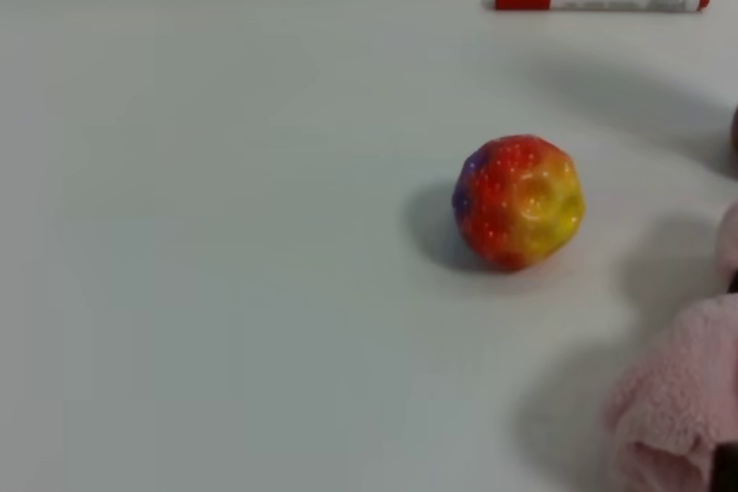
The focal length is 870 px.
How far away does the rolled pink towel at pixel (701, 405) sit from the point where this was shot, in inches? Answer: Around 13.6 in.
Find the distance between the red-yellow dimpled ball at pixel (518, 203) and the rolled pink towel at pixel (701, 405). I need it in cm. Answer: Somewhere around 13.3 cm.
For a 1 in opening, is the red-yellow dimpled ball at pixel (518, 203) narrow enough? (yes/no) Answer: no
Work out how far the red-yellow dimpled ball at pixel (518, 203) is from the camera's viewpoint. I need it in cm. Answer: It's roughly 42.9 cm from the lens.
